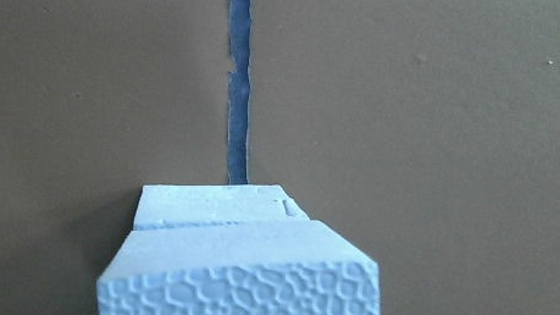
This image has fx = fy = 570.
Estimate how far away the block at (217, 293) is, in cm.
13.5
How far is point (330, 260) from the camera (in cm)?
13.5
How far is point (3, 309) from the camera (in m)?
0.243
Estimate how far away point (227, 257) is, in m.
0.141
